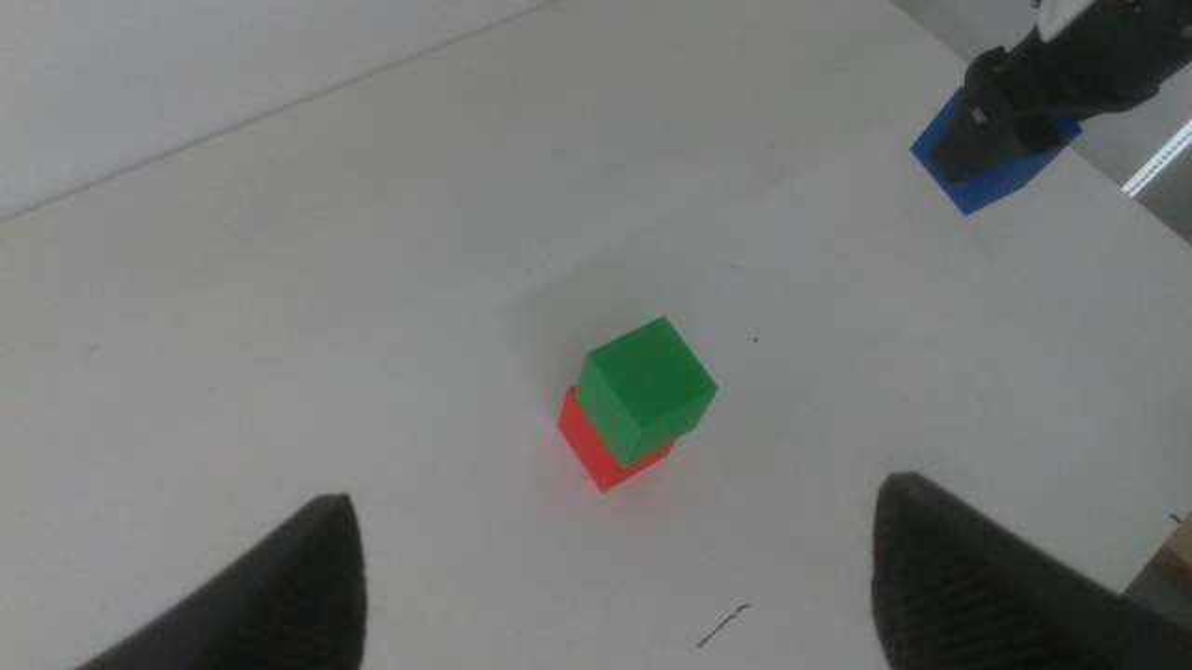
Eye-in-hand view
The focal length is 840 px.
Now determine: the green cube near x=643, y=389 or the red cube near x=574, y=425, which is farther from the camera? red cube
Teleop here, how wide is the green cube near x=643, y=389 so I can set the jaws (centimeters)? 6.6
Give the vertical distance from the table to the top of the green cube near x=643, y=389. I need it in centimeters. 10.0
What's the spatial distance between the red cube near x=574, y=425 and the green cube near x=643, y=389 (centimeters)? 8.1
